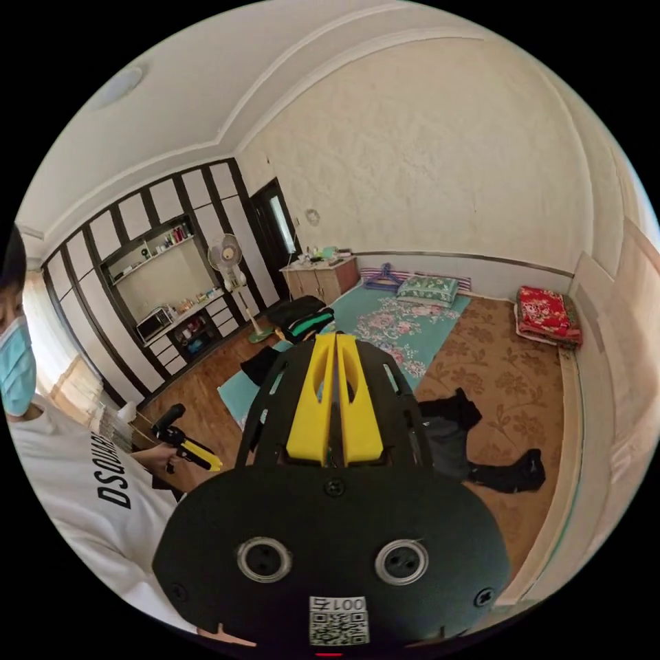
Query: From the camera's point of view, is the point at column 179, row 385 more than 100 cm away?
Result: yes
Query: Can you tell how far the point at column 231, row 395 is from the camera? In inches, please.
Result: 48.9
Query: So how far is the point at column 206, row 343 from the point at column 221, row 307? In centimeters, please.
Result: 74.8
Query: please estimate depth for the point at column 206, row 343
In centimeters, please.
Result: 322.5
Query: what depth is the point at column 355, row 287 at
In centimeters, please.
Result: 233.9
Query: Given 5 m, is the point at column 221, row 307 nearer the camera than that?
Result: yes
